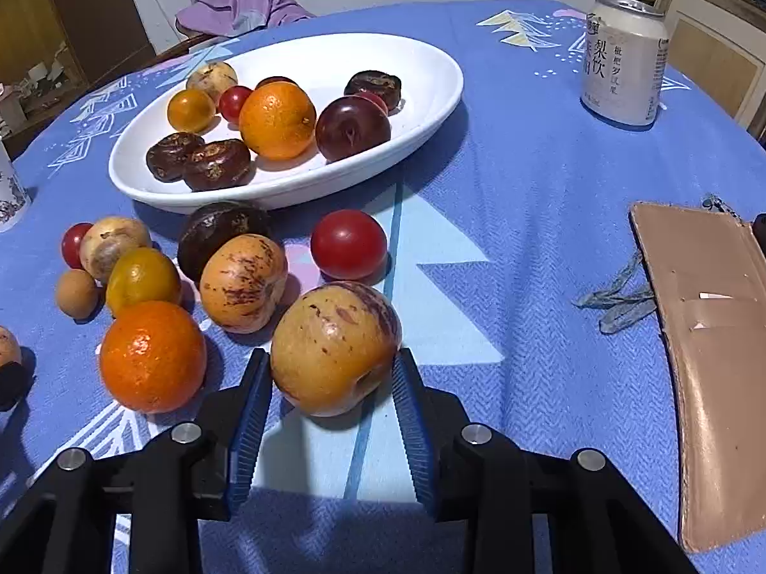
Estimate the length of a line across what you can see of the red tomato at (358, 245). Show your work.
True size ≈ 3.3 cm
Edges: (309, 241), (388, 249)
Apparent size = √((388 - 309)² + (249 - 241)²) = 79 px
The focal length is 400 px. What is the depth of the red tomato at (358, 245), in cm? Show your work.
Depth = focal length · true size / apparent size = 400 · 3.3 / 79 = 16.7 cm
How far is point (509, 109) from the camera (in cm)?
25.0
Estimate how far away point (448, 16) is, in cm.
42.1
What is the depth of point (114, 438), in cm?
14.0
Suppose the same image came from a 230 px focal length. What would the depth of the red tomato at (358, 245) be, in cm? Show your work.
Depth = focal length · true size / apparent size = 230 · 3.3 / 79 = 9.6 cm
